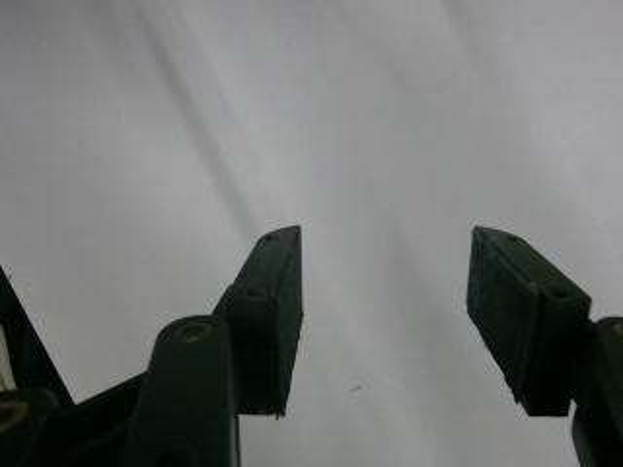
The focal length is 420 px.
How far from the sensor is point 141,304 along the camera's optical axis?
0.204 meters

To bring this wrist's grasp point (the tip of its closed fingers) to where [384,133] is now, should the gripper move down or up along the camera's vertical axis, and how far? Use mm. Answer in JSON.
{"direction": "up", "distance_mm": 54}

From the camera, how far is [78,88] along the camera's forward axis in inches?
7.99

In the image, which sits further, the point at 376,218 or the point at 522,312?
the point at 376,218

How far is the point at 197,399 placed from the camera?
56 mm

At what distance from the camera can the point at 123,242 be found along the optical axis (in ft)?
0.668

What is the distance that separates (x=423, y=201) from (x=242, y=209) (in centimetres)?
8.5

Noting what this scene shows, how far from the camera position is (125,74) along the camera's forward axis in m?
0.202

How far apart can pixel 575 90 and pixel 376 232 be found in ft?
0.389

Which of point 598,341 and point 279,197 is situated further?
point 279,197

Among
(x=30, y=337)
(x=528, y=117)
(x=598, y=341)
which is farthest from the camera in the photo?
(x=30, y=337)

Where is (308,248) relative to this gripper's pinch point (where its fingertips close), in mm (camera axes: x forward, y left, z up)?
(88, 20, 0)

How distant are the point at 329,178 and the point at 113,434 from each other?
15.0cm

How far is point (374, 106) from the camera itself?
19.7 centimetres

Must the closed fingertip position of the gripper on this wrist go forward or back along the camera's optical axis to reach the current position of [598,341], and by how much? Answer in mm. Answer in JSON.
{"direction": "back", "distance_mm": 48}

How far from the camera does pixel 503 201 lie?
0.195 m

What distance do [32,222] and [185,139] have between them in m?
0.080

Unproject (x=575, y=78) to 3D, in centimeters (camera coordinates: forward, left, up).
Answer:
(19.2, -12.8, 7.5)

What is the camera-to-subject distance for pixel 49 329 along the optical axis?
20.7 cm

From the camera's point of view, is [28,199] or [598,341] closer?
[598,341]

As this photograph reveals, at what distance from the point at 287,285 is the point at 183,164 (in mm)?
136

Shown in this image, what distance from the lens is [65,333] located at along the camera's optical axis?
0.206 meters

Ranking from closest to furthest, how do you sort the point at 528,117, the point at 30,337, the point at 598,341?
1. the point at 598,341
2. the point at 528,117
3. the point at 30,337

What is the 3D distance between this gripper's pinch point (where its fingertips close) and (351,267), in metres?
0.088

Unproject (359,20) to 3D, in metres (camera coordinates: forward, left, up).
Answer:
(0.197, -0.023, 0.100)

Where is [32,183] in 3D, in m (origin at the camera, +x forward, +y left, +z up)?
(0.205, 0.127, 0.023)

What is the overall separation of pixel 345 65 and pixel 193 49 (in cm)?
7.0
